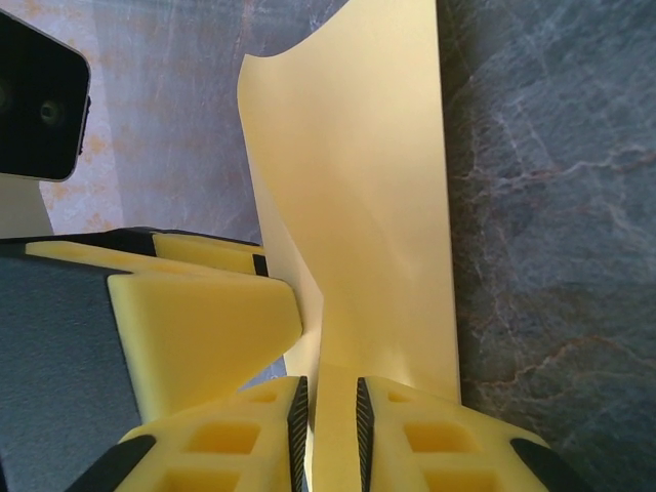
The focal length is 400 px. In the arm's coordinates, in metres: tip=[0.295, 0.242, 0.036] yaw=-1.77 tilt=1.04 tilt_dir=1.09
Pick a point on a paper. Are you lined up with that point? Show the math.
Paper: at (359, 185)
Where the gripper would land if lowered vertically: (388, 373)
Error right in the picture ≈ -0.014 m
Error up in the picture ≈ 0.047 m
Picture right, in the arm's axes = (cos(yaw), sin(yaw)) = (cos(-1.77), sin(-1.77)) = (-0.198, -0.980)
Picture up, in the arm's axes = (-sin(yaw), cos(yaw)) = (0.980, -0.198)
Move = error right × picture right + error up × picture up = -0.014 × (-0.198, -0.980) + 0.047 × (0.980, -0.198) = (0.049, 0.004) m
Target = tip + move = (0.295, 0.242) + (0.049, 0.004) = (0.344, 0.246) m
Distance to move = √(0.049² + 0.004²) = 0.049 m
Lined up (within 0.02 m)? 0.049 ≥ 0.02, so no
